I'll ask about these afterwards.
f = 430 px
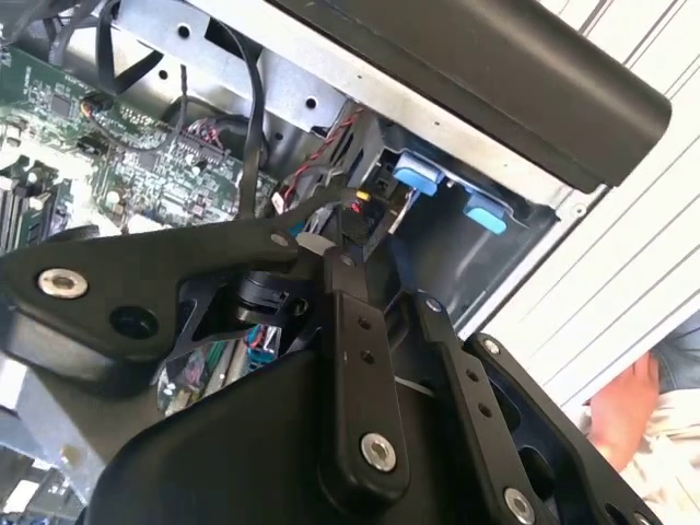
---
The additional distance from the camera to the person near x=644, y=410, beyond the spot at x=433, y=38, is 0.49m.
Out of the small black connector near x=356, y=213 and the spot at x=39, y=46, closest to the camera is the small black connector near x=356, y=213.
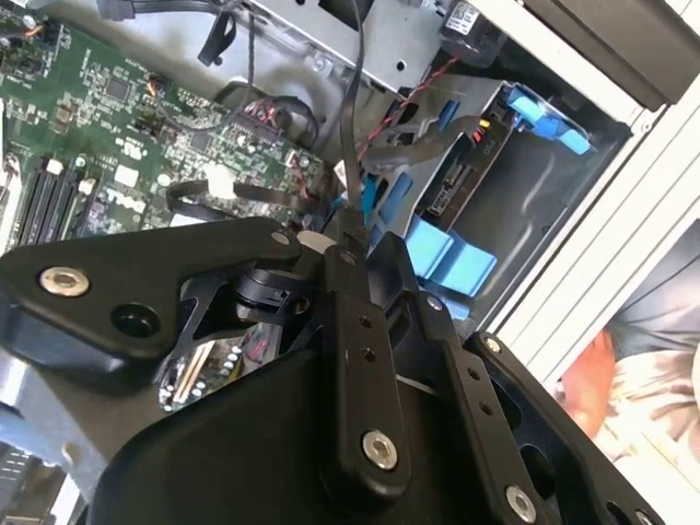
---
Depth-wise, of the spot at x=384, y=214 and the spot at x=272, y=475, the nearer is the spot at x=272, y=475.
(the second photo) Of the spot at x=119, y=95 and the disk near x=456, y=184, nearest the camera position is the disk near x=456, y=184.
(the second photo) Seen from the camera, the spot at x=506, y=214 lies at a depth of 0.26m.
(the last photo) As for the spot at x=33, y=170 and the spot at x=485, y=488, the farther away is the spot at x=33, y=170.
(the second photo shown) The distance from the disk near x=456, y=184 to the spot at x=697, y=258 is 0.70m.
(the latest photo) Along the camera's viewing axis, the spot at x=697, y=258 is 0.69m out.
